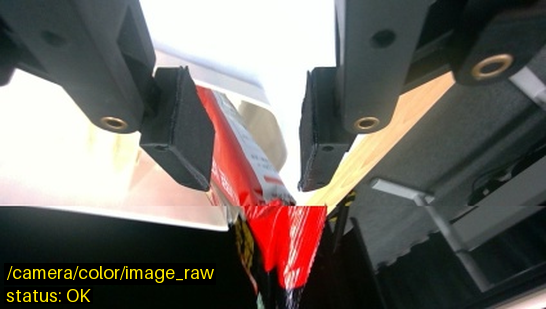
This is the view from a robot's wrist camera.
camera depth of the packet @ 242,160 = 0.167 meters.
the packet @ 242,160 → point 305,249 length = 0.065 meters.
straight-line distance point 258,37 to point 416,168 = 1.533 meters.
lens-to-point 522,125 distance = 1.454 meters.
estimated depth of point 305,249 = 0.128 meters.
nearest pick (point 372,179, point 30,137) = Point 30,137.
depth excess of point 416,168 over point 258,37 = 1.287 meters.
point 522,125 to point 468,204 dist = 0.686 meters.
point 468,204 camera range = 1.924 meters.
